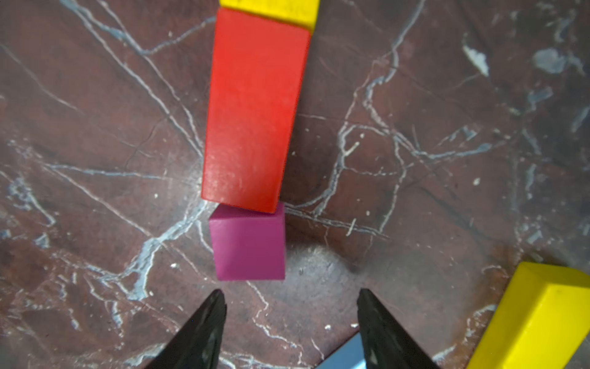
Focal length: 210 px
- Where is the red block at 261,48 relative to my fingertips, in my own frame in cm? No need to be exact. Tell me briefly.
- 1 cm to the left, 9 cm up and 1 cm forward to get there.
- Give the up/down error between the gripper's forward axis and the magenta cube, measured in the wrist camera view. Use cm. No need to be exact. Tell me briefly.
- Shift 3 cm up to line up.
- Where's the yellow bar at 531,311 relative to you, gripper frame, all three ways in cm? No need to be exact. Tell me briefly.
- The move is 11 cm to the right, 1 cm down and 0 cm back.
- For this image, determine the depth of the magenta cube. Use cm. No need to be exact. Tell me briefly.
- Depth: 8 cm.
- sideways offset the magenta cube vs gripper
Use cm. No need to be exact. Tell me briefly.
- Just about 2 cm to the left.
